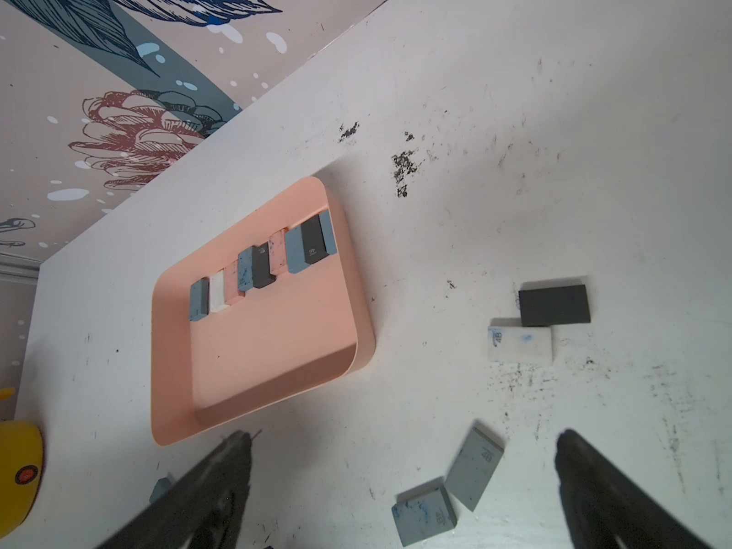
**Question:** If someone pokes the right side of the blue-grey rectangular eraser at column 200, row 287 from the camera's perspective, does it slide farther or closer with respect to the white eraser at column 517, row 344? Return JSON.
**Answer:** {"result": "farther"}

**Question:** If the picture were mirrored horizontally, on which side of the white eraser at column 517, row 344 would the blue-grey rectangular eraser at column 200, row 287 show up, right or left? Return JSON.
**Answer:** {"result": "right"}

